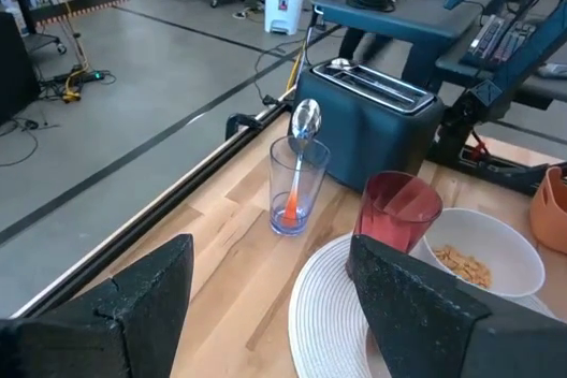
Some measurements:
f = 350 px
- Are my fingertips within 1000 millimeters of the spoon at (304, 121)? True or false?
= True
